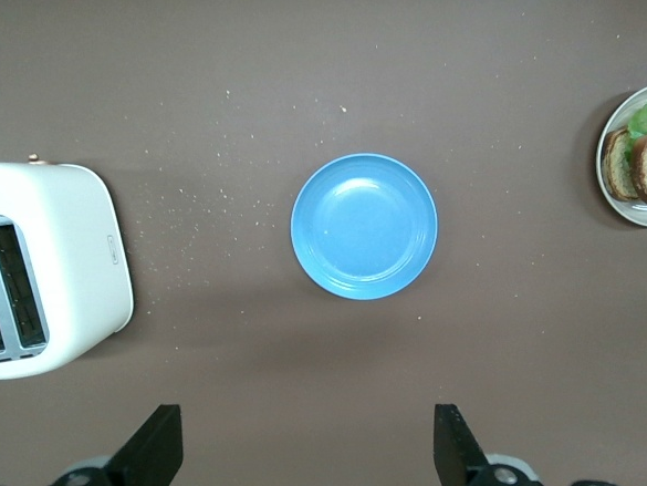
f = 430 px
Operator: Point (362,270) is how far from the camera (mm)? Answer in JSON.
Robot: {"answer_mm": 600}
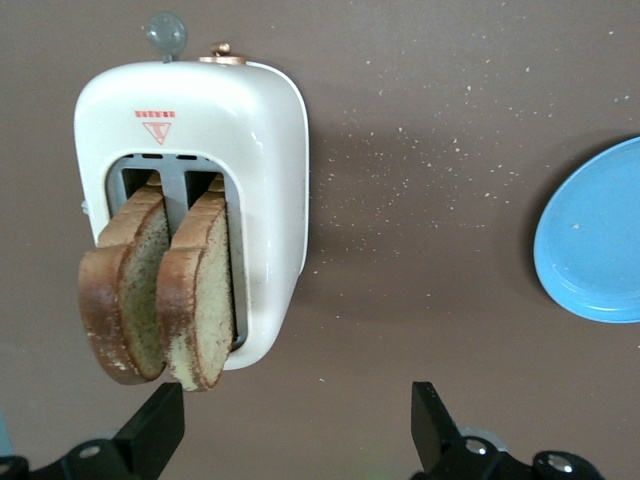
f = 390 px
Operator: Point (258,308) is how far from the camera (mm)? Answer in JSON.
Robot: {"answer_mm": 273}
